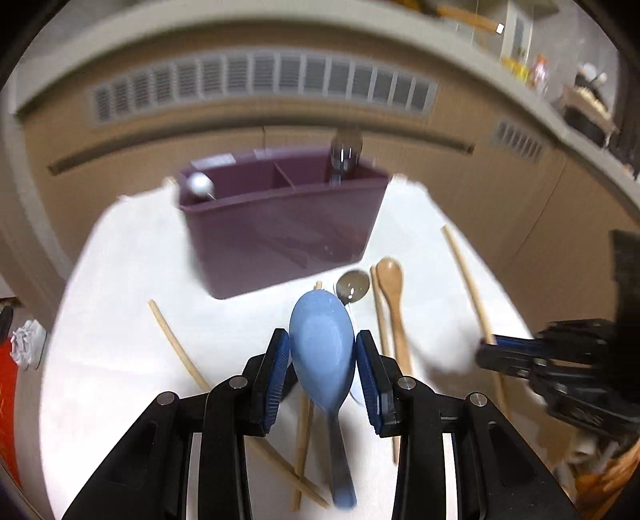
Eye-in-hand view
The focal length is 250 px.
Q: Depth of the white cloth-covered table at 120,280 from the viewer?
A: about 215 millimetres
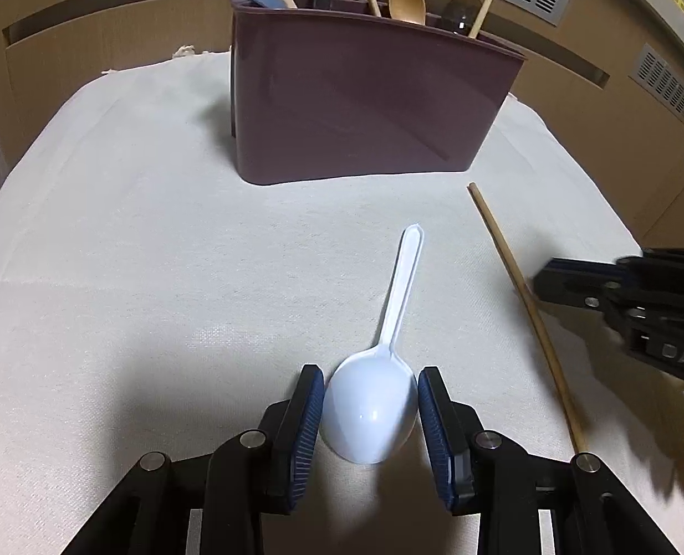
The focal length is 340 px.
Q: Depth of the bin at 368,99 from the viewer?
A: about 168 millimetres
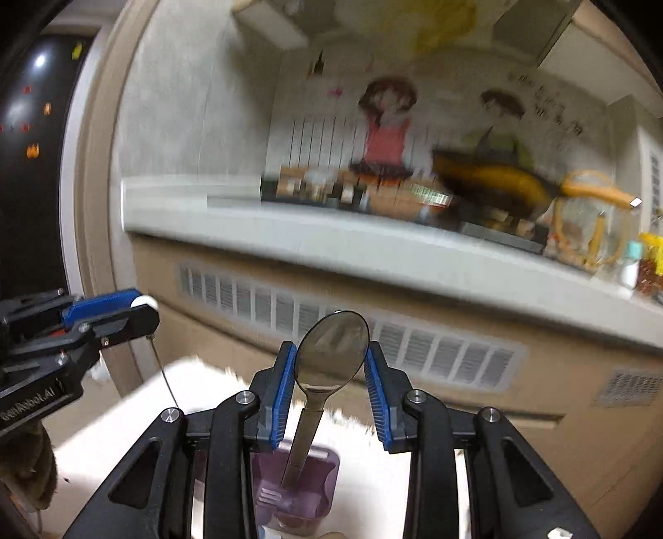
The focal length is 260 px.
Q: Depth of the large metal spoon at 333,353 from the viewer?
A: about 131 millimetres
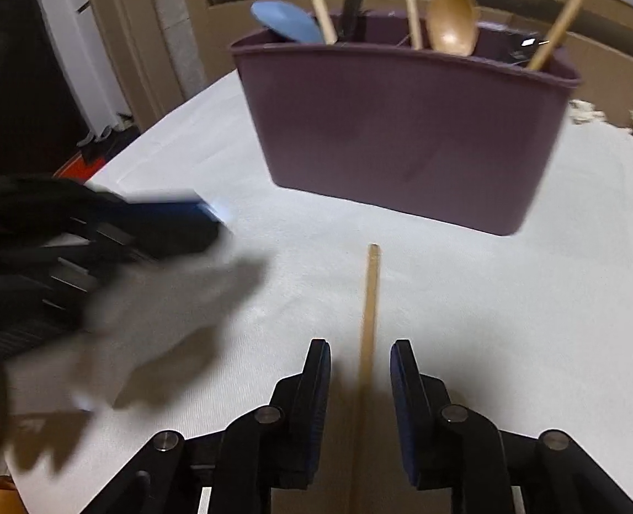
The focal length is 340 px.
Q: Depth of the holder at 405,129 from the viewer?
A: about 157 millimetres
